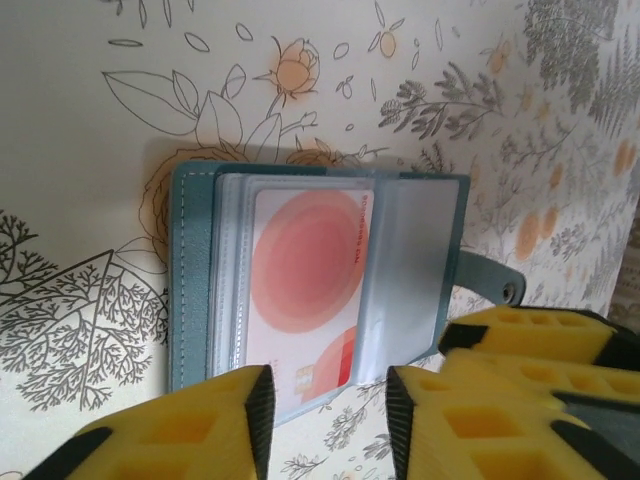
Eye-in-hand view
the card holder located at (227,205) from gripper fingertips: 0.058 metres
